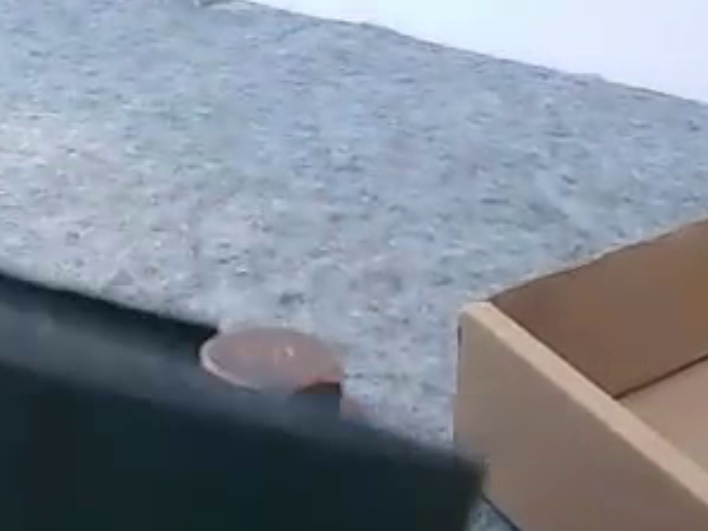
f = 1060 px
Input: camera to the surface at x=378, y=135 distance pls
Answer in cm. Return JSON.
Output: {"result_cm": 38.4}
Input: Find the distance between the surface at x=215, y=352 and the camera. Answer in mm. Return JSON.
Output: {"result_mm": 107}
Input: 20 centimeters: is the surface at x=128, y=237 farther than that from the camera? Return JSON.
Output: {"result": true}
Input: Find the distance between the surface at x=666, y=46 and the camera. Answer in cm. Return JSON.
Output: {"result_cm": 43.1}
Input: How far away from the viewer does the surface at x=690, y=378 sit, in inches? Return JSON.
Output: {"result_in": 9.9}
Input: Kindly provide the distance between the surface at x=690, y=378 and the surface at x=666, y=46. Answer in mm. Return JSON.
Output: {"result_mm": 217}
